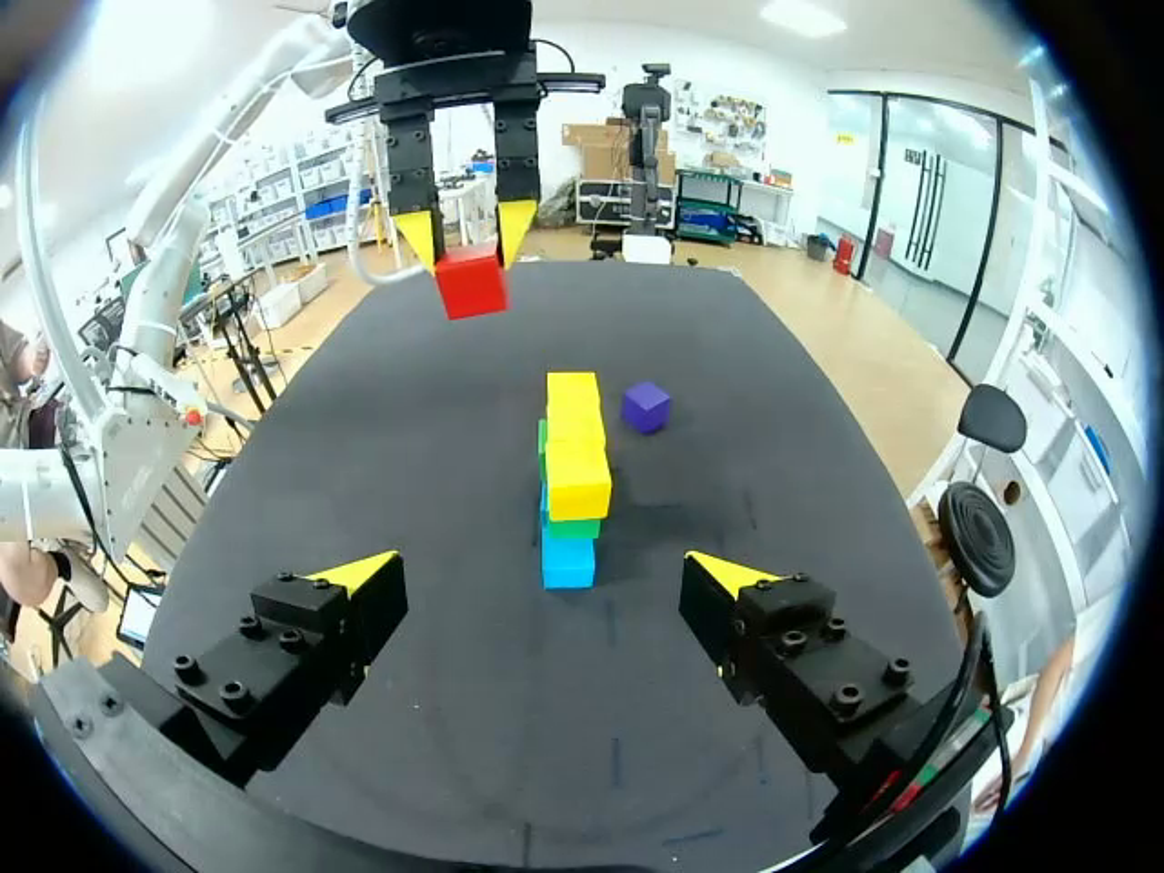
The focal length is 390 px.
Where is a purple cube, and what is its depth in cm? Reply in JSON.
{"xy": [644, 401], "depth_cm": 32.0}
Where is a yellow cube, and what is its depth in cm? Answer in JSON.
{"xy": [575, 464], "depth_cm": 18.9}
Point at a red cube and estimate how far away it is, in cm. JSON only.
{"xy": [470, 277], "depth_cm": 17.4}
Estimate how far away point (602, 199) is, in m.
3.224
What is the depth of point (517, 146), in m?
0.147
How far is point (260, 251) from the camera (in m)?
2.909
